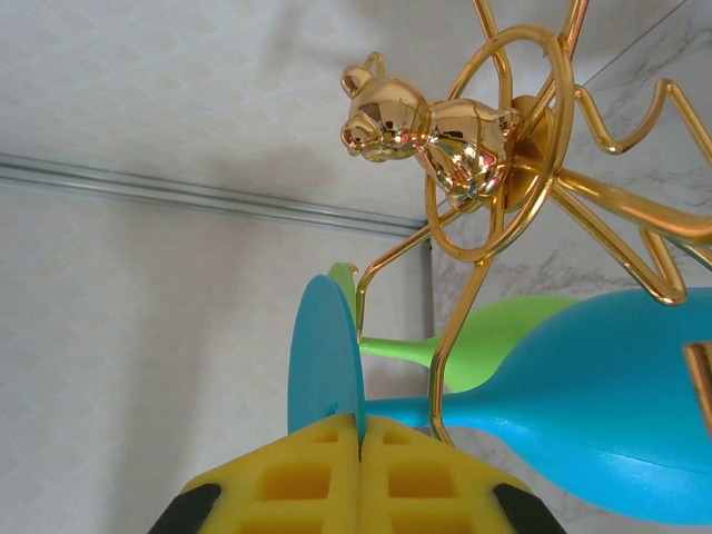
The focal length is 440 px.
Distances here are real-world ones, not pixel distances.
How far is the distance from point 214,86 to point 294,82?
0.295ft

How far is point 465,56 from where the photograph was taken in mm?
440

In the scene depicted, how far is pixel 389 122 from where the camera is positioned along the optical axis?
0.389 ft

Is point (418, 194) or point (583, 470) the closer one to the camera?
point (583, 470)

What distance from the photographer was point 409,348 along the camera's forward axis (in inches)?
8.80

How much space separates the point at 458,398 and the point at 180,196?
0.690 meters

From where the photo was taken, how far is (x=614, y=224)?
0.424 metres

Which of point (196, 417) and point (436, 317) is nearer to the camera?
point (196, 417)

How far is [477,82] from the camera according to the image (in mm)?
477

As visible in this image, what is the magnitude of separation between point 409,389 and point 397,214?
12.82 inches

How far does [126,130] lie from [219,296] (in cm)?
28.0

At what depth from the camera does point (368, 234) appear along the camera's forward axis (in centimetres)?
84.5

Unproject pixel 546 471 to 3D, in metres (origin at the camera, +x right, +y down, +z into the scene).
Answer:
(0.059, 0.062, 0.134)

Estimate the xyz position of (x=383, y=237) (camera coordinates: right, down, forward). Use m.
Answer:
(0.054, -0.065, 0.856)

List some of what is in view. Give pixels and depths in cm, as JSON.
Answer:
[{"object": "small gold bear", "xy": [428, 116], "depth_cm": 12.5}, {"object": "blue bowl", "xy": [602, 444], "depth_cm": 11.9}]

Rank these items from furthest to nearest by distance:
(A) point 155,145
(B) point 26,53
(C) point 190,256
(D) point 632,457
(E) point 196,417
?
1. (C) point 190,256
2. (E) point 196,417
3. (A) point 155,145
4. (B) point 26,53
5. (D) point 632,457

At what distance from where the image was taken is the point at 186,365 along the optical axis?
0.670m

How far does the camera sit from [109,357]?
0.638m
